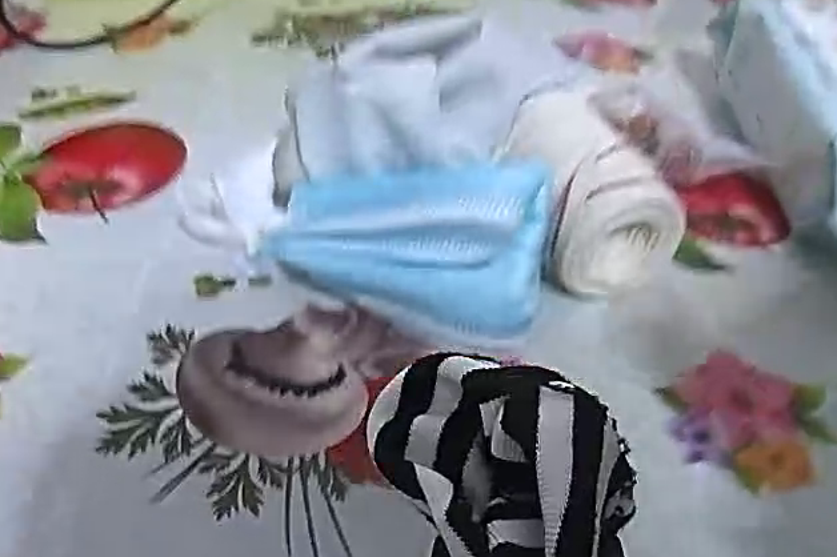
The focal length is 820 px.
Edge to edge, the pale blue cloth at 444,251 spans 48 mm.
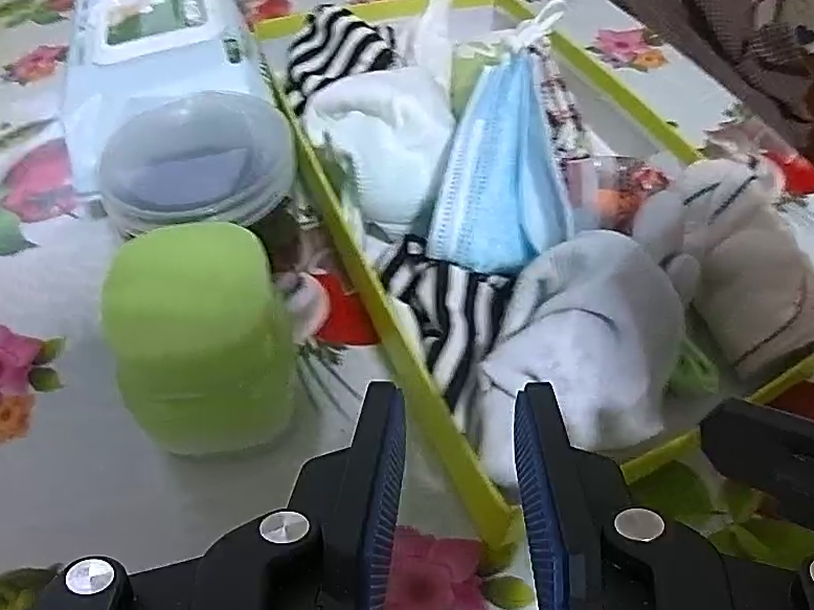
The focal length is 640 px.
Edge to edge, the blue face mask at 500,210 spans 41 mm.
